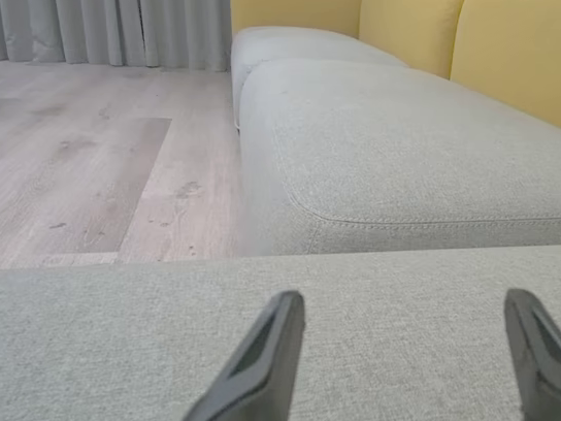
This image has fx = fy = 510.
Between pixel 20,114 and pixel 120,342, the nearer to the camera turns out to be pixel 120,342.
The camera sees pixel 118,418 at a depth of 19.3 centimeters.
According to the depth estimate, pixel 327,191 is 53.2 centimeters from the camera.
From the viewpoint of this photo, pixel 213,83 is 305.4 centimeters away.
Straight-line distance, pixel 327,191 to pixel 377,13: 192.2 centimeters.
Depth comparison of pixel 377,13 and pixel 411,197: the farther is pixel 377,13.
